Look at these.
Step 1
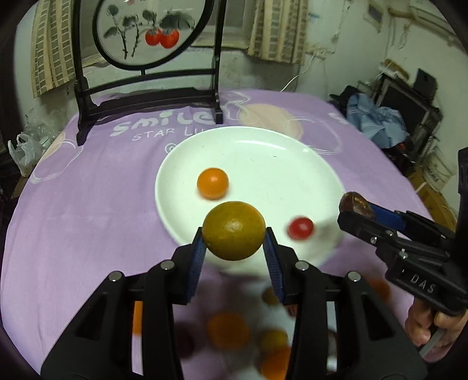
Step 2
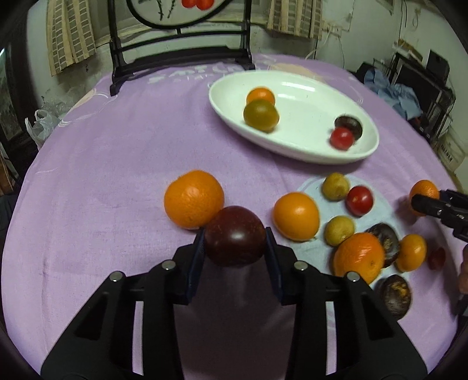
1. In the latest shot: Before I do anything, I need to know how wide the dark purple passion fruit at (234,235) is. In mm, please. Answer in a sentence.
The breadth of the dark purple passion fruit at (234,235) is about 36 mm.
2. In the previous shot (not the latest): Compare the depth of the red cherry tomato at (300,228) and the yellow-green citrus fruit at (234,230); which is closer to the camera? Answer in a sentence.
Between the red cherry tomato at (300,228) and the yellow-green citrus fruit at (234,230), the one that comes first in depth is the yellow-green citrus fruit.
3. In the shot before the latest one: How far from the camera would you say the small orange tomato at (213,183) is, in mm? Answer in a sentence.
The small orange tomato at (213,183) has a depth from the camera of 208 mm.
